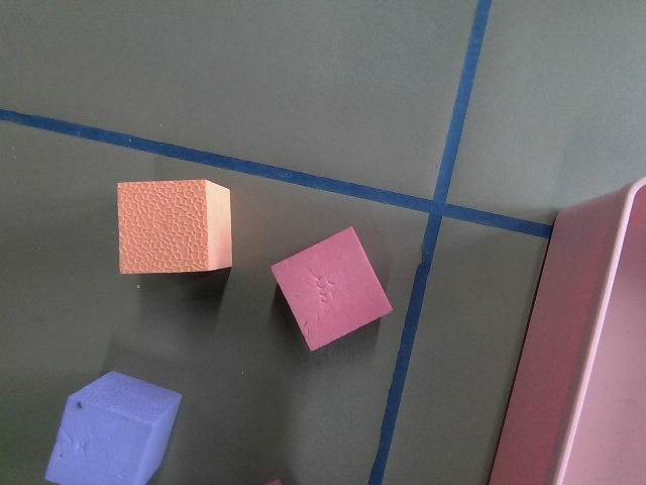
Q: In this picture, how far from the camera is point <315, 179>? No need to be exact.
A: 36 centimetres
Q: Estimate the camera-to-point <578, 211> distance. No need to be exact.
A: 32 centimetres
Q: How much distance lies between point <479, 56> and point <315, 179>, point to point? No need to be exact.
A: 16 centimetres
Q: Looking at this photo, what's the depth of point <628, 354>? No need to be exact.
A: 35 centimetres
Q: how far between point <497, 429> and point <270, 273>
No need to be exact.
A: 21 centimetres
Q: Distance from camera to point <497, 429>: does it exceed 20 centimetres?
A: Yes
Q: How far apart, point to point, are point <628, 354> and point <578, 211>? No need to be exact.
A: 13 centimetres
